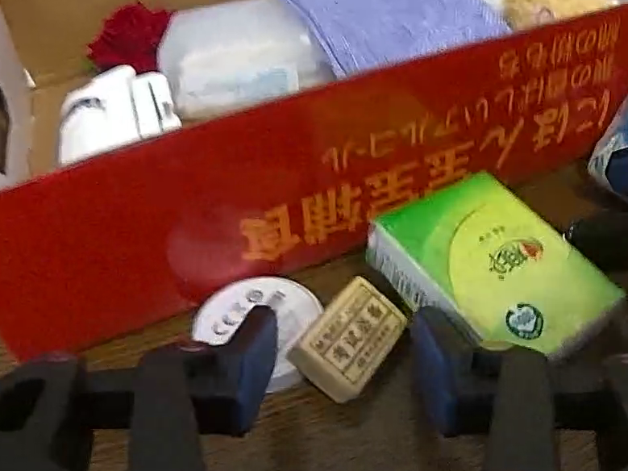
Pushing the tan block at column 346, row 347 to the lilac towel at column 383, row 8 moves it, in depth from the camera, farther
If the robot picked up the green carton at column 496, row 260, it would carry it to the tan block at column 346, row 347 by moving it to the left in the frame.
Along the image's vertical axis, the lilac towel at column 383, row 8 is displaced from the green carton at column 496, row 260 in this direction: up.
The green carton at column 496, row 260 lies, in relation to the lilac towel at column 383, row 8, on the right side of it in the image.
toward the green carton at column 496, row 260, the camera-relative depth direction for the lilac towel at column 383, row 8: closer
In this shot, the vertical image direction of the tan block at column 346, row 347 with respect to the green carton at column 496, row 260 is down.
